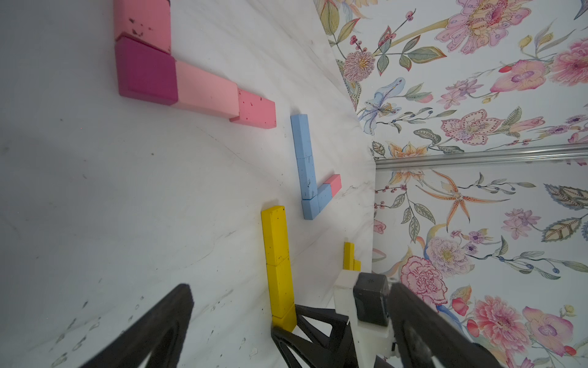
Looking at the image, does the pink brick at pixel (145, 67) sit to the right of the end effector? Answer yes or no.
No.

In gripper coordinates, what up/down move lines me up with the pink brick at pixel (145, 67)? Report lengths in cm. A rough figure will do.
The TCP, moving up or down in gripper coordinates to center on the pink brick at pixel (145, 67), needs to go 9 cm up.

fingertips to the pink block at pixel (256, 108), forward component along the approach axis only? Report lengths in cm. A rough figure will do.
Roughly 16 cm.

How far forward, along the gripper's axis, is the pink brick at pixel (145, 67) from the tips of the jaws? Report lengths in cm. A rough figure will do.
Looks like 8 cm.

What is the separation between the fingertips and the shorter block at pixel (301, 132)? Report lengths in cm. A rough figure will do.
The shorter block at pixel (301, 132) is 24 cm away.

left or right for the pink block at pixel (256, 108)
For the pink block at pixel (256, 108), it's left.

